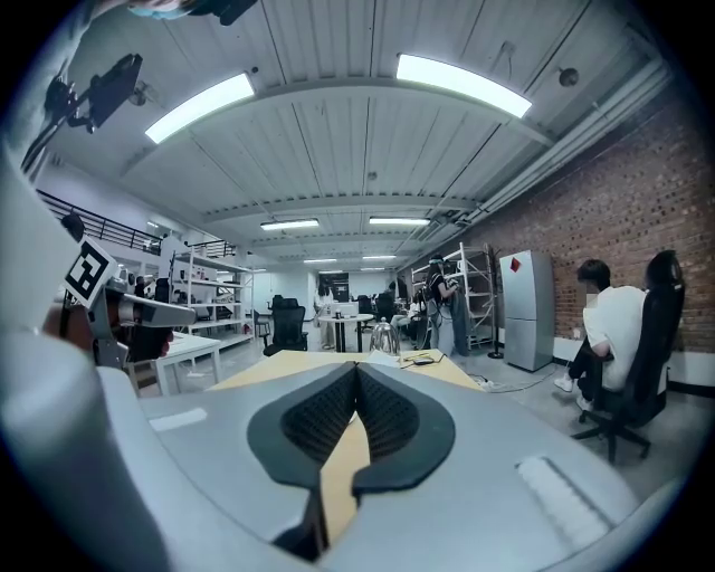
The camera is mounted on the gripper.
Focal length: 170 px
more distant of the spot at 472,269 / the spot at 459,171 ... the spot at 472,269
front-most of the spot at 461,308, the spot at 339,334 ... the spot at 461,308
the spot at 276,201 range from camera ... 2.7 meters
distance camera to the spot at 400,175 ... 2.3 meters
the spot at 360,201 camera range ... 2.7 meters
real distance the spot at 339,334 to the spot at 472,269 ... 2.8 meters
the spot at 461,308–the spot at 276,201 distance ... 3.5 meters
estimated 3D distance, the spot at 400,175 to the spot at 360,201 ... 0.8 meters
